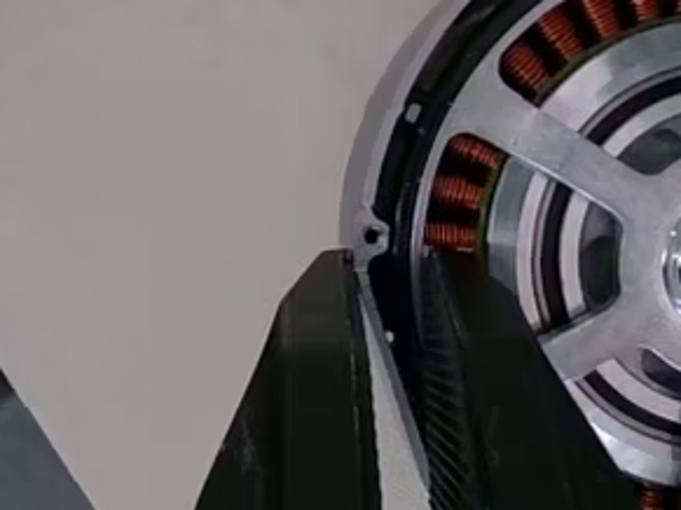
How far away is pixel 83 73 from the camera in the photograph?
18.1cm

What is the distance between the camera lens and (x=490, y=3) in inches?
3.82

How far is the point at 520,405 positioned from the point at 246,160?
0.11 metres

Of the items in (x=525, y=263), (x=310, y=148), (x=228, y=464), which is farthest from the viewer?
(x=310, y=148)

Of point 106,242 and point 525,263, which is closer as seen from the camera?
point 525,263

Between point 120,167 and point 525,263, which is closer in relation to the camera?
point 525,263

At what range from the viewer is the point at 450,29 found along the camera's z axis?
0.10 metres

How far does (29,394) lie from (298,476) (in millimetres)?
133

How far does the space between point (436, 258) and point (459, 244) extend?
0.01 metres

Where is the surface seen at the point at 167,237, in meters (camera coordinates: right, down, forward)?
(-0.033, -0.004, 0.179)

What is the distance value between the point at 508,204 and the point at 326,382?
0.114 ft

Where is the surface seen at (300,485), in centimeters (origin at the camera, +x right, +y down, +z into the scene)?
(-0.3, 1.6, 6.9)

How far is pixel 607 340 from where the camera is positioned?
100 mm

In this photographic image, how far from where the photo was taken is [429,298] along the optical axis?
0.09m

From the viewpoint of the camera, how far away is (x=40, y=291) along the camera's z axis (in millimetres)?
186

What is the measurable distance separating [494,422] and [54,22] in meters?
0.14

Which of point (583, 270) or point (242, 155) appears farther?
point (242, 155)

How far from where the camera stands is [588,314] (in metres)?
0.10

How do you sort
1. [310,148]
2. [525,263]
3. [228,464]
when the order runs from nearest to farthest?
[228,464] → [525,263] → [310,148]

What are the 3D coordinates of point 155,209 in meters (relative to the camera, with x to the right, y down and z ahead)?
(-0.036, -0.009, 0.179)

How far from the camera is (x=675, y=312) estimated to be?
0.325 ft

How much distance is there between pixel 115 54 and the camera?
17.9 cm

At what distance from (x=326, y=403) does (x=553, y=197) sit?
40 millimetres
